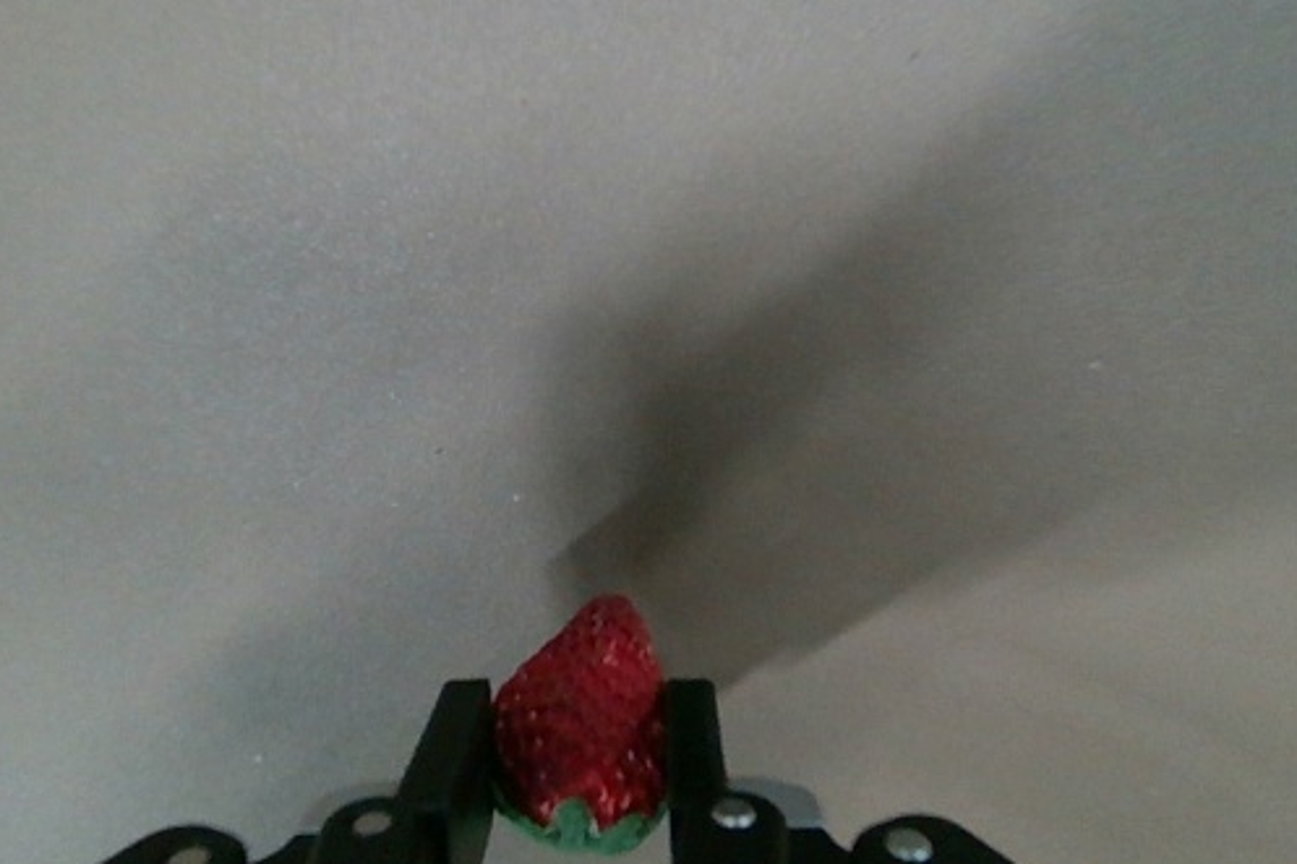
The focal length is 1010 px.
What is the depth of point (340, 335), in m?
0.16
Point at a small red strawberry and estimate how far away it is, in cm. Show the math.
Pixel: (578, 716)
Endpoints: (580, 609), (580, 847)
Size in pixels = 847 − 609 = 238 px
Actual size ≈ 3.4 cm
Distance = focal length × actual size / size in pixels = 1010 × 3.4 / 238 = 14.4 cm
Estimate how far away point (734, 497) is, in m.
0.16
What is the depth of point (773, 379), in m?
0.16
